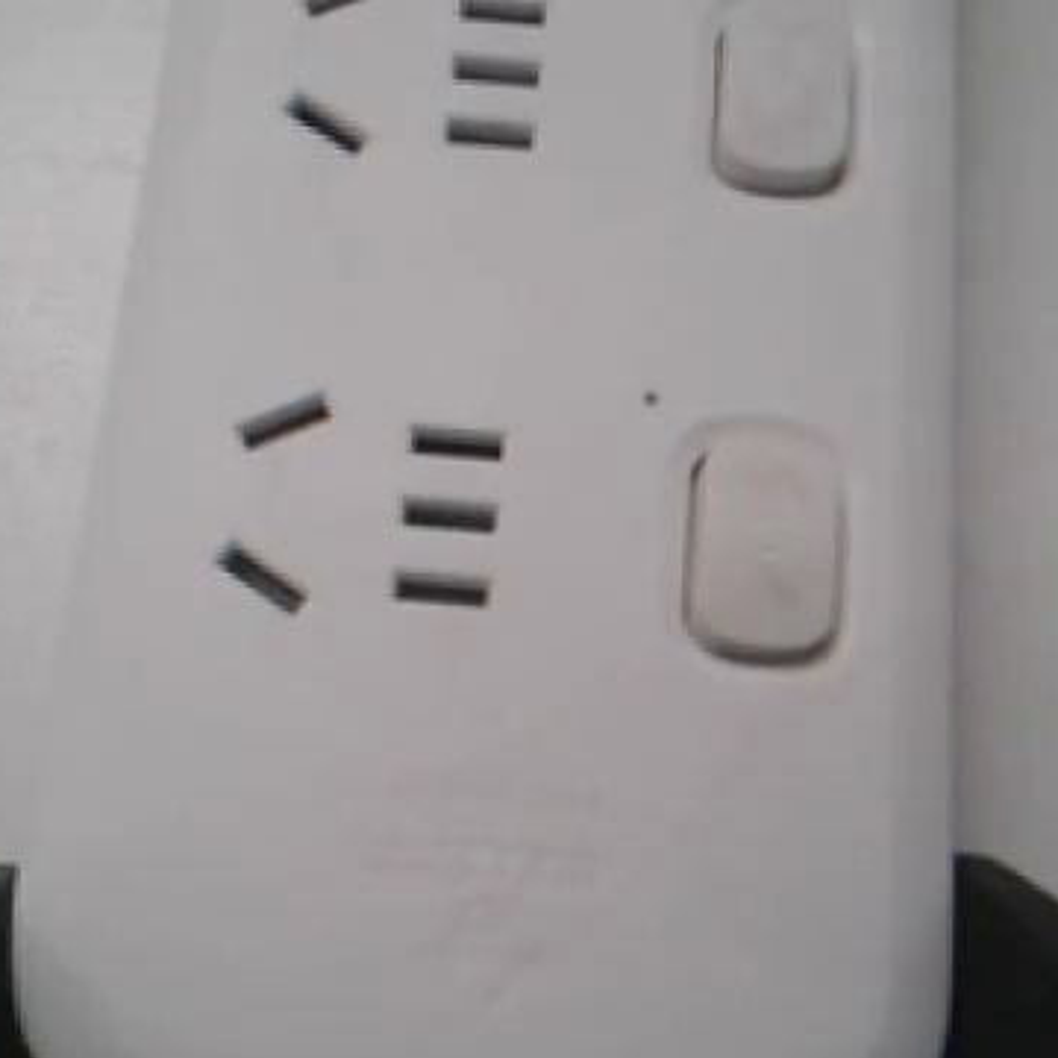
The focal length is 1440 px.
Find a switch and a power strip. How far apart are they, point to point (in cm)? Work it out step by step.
Switch: at (765, 530), depth: about 11.3 cm
Power strip: at (492, 844), depth: about 10.5 cm
Gap across the image: about 3.2 cm
Depth gap = 11.3 - 10.5 = 0.8 cm
Distance = sqrt(gap across the image^2 + depth gap^2) = sqrt(3.2^2 + 0.8^2) = 3.3 cm
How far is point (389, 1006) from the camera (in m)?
0.103
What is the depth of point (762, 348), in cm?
11.8
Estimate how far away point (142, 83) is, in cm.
16.5
